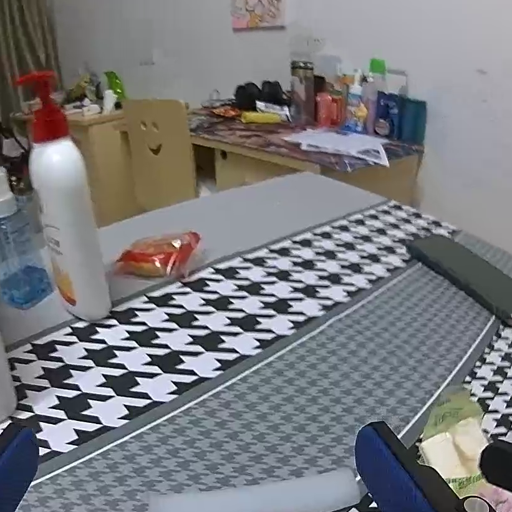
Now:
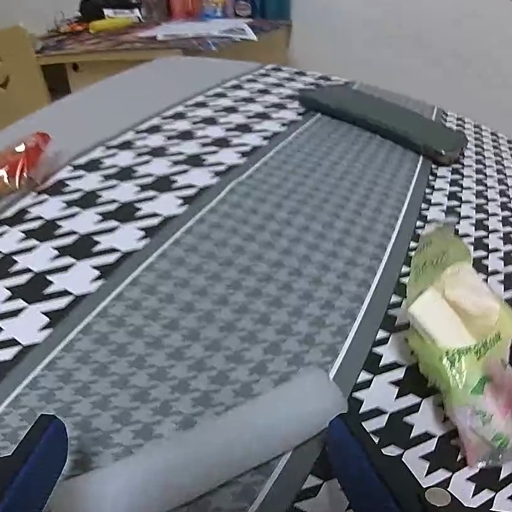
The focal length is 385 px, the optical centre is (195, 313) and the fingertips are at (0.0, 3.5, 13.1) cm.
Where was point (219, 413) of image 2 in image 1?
[275, 481]
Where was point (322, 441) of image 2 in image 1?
out of view
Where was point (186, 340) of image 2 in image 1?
[268, 429]
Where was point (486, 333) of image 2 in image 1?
[473, 472]
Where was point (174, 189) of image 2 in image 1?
[289, 313]
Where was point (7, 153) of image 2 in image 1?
[163, 243]
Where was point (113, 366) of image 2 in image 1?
[214, 433]
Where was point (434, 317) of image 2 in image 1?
[437, 453]
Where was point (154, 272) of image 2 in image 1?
[259, 376]
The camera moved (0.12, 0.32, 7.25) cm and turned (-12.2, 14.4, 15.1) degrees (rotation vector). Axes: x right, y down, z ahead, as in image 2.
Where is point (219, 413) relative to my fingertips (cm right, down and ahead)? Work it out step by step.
Match in image 1: (275, 481)
Lens distortion: too large to triangulate
Depth by eye: about 13.8 cm
Right of the camera = (x - centre x) * depth / focal length = (219 - 195) * 13.8 / 385 = 0.9 cm
Down from the camera = (y - centre y) * depth / focal length = (413 - 313) * 13.8 / 385 = 3.6 cm
Offset = (right, down, depth) - fingertips = (0.9, 3.6, 13.8) - (0.0, 3.5, 13.1) = (0.9, 0.1, 0.7) cm
Is that point where the fingertips would close? maybe
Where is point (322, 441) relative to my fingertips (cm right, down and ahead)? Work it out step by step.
Match in image 1: out of view, so can't triangulate
Depth by eye: about 12.7 cm
Right of the camera: about 4.6 cm
Down from the camera: about 4.6 cm
Offset = (right, down, depth) - fingertips = (4.6, 4.6, 12.7) - (0.0, 3.5, 13.1) = (4.6, 1.1, -0.4) cm
Is that point where the fingertips would close? maybe
